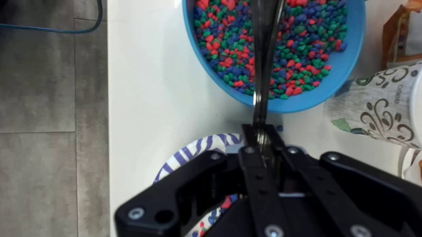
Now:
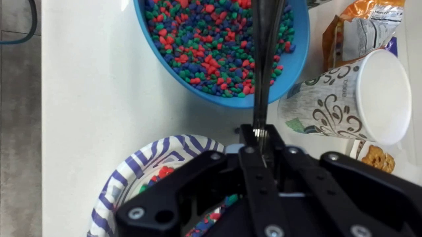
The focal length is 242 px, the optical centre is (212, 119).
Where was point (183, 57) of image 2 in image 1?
[227, 61]
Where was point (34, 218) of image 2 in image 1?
[102, 182]
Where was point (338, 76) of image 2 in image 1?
[393, 79]
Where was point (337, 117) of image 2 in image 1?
[387, 123]
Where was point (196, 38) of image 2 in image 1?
[242, 39]
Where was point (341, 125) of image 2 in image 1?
[390, 132]
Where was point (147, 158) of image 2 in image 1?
[192, 154]
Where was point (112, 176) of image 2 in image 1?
[163, 168]
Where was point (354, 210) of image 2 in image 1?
on the gripper
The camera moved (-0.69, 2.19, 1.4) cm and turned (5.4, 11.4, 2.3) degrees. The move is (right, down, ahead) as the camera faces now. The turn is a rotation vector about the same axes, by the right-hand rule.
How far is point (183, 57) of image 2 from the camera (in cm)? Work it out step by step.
Same point in image 1: (227, 61)
Lens distortion: small
Corrected for the turn = (227, 61) rotated by (-5.4, -11.4, -2.3) degrees = (177, 85)
Parallax in y = 85 - 57 = 28 px
Pixels from centre = 85 - 119 = -34 px
Depth = (focal length * move down - pixels from centre * move ahead) / parallax = (242 * 2.19 - (-34) * 1.4) / 28 = (529.98 - (-47.6)) / 28 = 577.58 / 28 = 20.6 cm
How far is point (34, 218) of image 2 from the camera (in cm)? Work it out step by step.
Same point in image 1: (102, 182)
Lens distortion: small
Corrected for the turn = (102, 182) rotated by (-5.4, -11.4, -2.3) degrees = (36, 223)
Parallax in y = 223 - 218 = 5 px, too small to triangulate
Depth ≈ 85.2 cm
